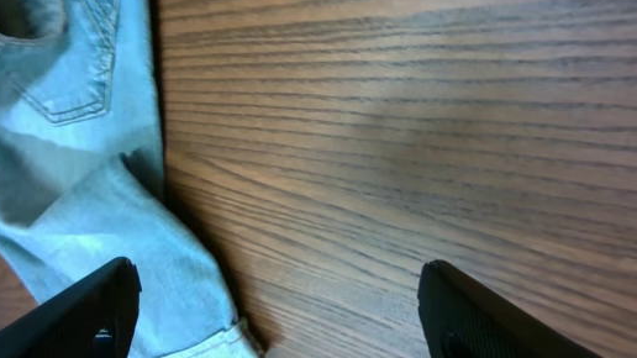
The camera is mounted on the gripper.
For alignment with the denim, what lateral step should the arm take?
About 208 mm to the left.
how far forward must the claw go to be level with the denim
Around 232 mm forward.
